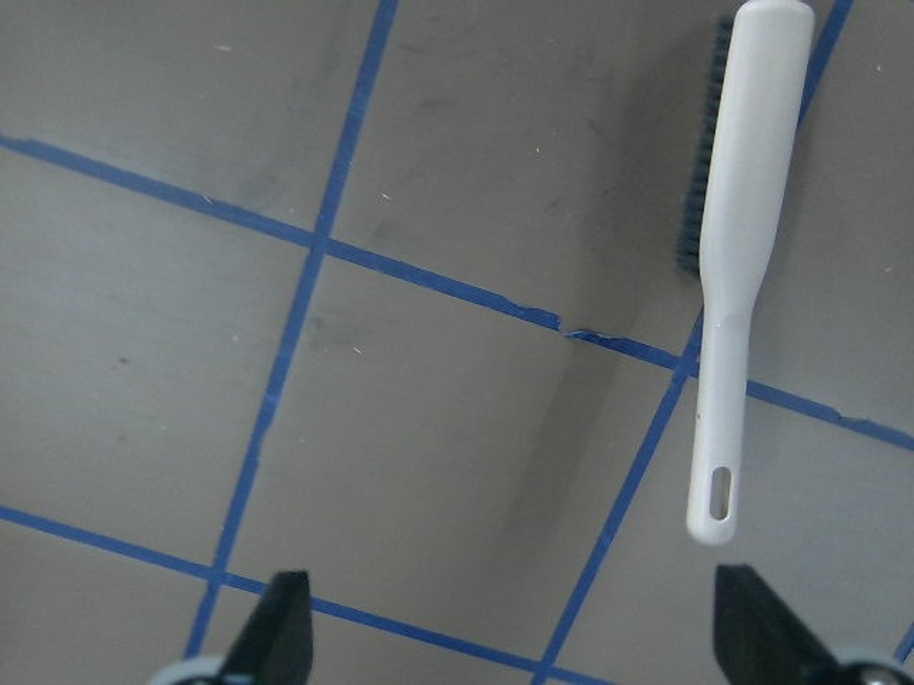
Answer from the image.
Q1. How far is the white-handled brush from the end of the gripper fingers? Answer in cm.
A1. ~25.1 centimetres

